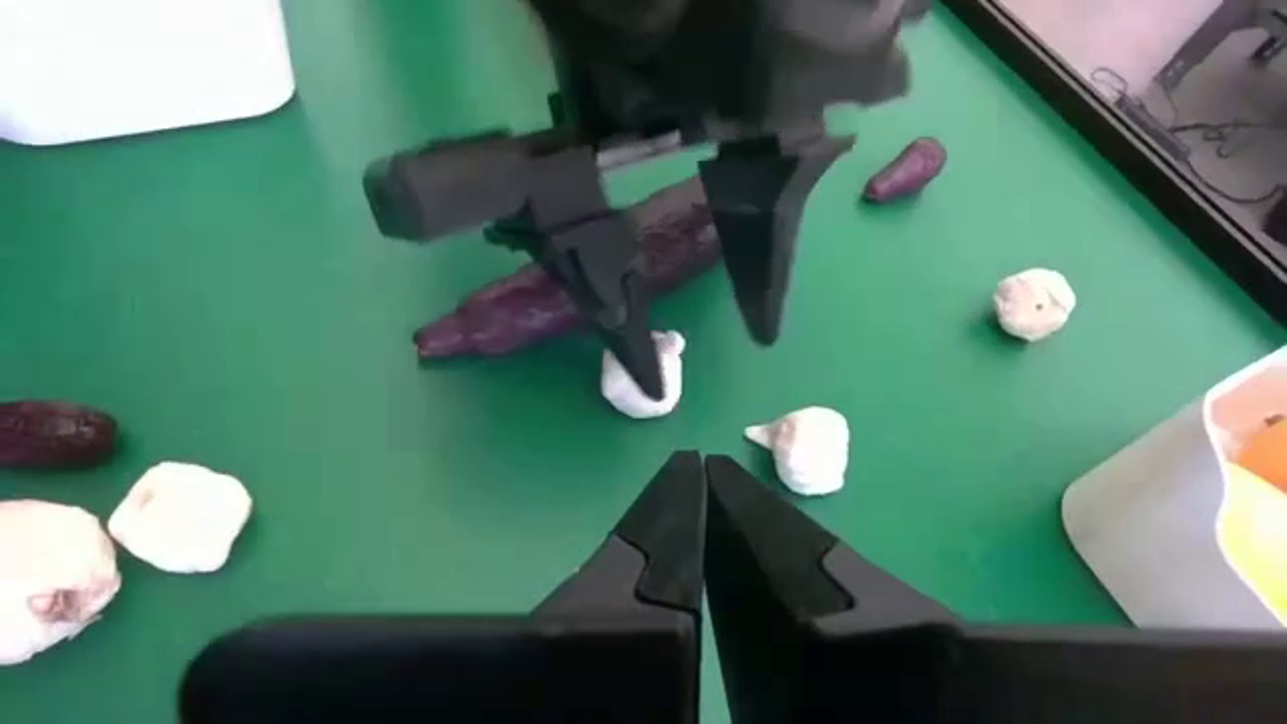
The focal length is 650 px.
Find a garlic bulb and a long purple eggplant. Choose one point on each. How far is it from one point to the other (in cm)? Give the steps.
Garlic bulb: at (61, 580), depth ≈ 18.1 cm
Long purple eggplant: at (55, 433), depth ≈ 20.7 cm
Offset across the image ≈ 4.6 cm
Depth offset = 20.7 − 18.1 = 2.6 cm
Distance = √(offset across the image² + depth offset²) = √(4.6² + 2.6²) = 5.3 cm
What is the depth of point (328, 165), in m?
0.311
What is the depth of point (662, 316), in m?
0.296
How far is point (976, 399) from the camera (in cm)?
30.1
